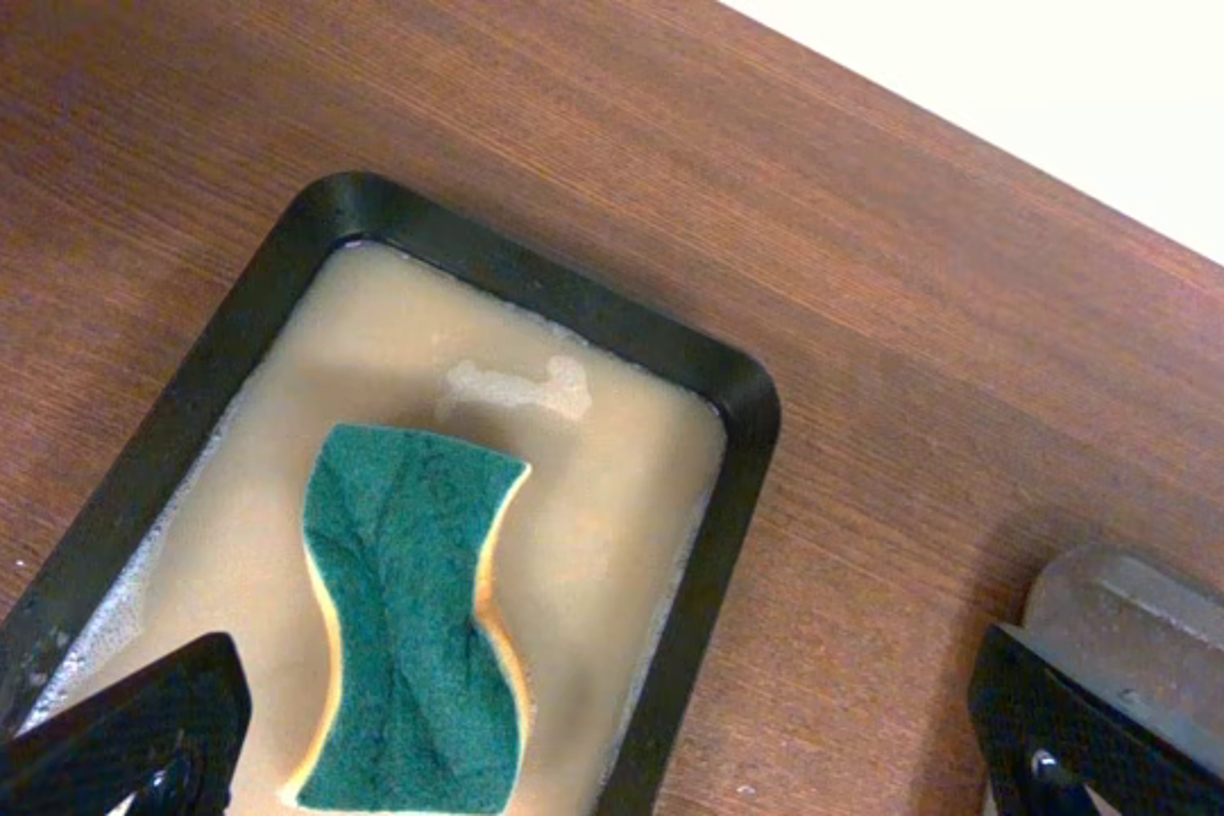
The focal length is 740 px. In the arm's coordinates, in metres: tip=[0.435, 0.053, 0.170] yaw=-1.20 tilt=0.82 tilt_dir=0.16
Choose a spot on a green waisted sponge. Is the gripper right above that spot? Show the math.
Green waisted sponge: at (427, 706)
Spot straight below the gripper: (503, 668)
Offset right in the image ≈ -0.022 m
Offset up in the image ≈ -0.011 m
Image right, in the arm's axes = (cos(yaw), sin(yaw)) = (cos(-1.20), sin(-1.20)) = (0.362, -0.932)
Image up, in the arm's axes = (-sin(yaw), cos(yaw)) = (0.932, 0.362)
Move = offset right * image right + offset up * image up = -0.022 * (0.362, -0.932) + (-0.011) * (0.932, 0.362) = (-0.018, 0.017) m
Target = tip + move = (0.435, 0.053) + (-0.018, 0.017) = (0.417, 0.070) m
Length of the move = sqrt((-0.018)^2 + 0.017^2) = 0.025 m
Lined up (within 0.02 m)? 0.025 >= 0.02, so no
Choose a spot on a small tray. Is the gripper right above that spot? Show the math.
Small tray: at (352, 207)
Spot straight below the gripper: (503, 668)
Offset right in the image ≈ -0.065 m
Offset up in the image ≈ 0.163 m
Image right, in the arm's axes = (cos(yaw), sin(yaw)) = (cos(-1.20), sin(-1.20)) = (0.362, -0.932)
Image up, in the arm's axes = (-sin(yaw), cos(yaw)) = (0.932, 0.362)
Move = offset right * image right + offset up * image up = -0.065 * (0.362, -0.932) + 0.163 * (0.932, 0.362) = (0.128, 0.120) m
Target = tip + move = (0.435, 0.053) + (0.128, 0.120) = (0.563, 0.173) m
Length of the move = sqrt(0.128^2 + 0.120^2) = 0.175 m
Lined up (within 0.02 m)? 0.175 >= 0.02, so no
